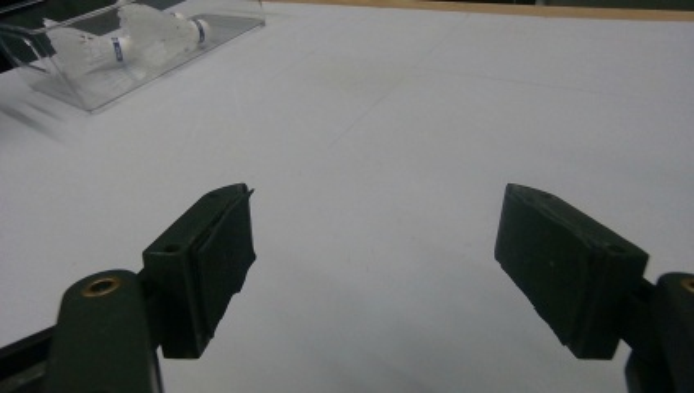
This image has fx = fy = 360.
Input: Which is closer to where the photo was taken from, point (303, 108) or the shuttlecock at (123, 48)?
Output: Point (303, 108) is closest.
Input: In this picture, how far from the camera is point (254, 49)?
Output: About 40.2 cm.
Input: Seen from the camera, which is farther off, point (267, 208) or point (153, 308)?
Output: Point (267, 208) lies farther out.
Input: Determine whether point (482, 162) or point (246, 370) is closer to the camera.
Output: Point (246, 370) is nearer.
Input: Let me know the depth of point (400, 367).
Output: Roughly 13.4 cm from the viewpoint.
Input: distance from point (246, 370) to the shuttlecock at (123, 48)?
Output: 35.5 cm
